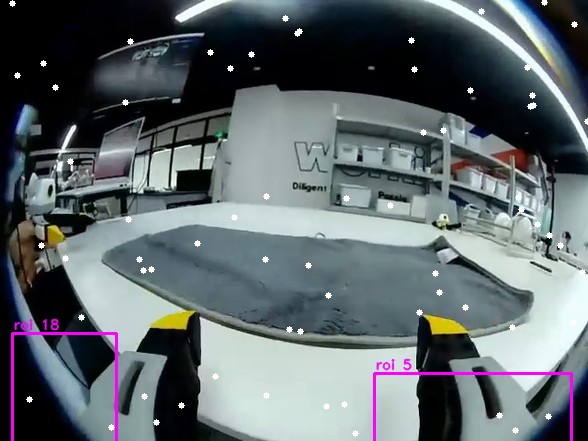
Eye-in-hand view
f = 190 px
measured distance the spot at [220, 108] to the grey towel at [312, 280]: 4.43 m
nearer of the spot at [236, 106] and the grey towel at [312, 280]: the grey towel at [312, 280]
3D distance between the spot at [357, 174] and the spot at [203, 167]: 3.16 m
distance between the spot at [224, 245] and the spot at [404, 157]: 2.36 m
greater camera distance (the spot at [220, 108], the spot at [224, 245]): the spot at [220, 108]
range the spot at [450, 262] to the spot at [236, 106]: 3.46 m
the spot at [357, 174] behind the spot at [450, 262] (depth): 2.41 m
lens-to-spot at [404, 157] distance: 2.04 m
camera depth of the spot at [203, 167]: 3.66 m
